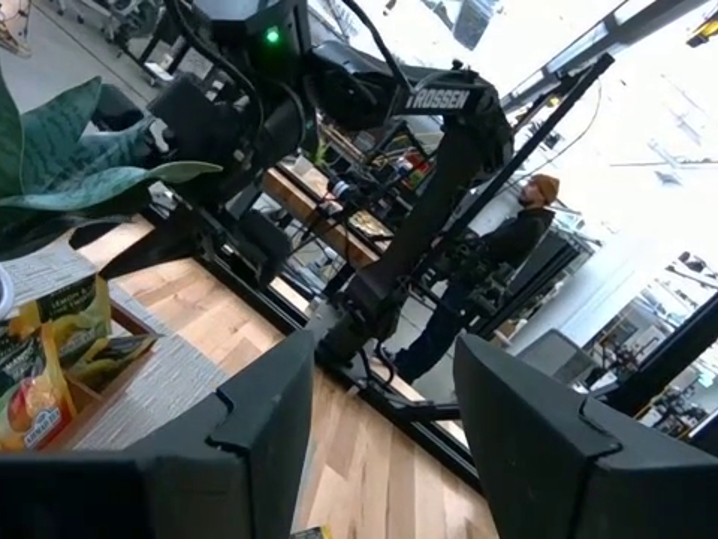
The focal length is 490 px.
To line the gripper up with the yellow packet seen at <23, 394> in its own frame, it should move 21 cm left and 11 cm down.
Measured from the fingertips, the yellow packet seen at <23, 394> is 28 cm away.
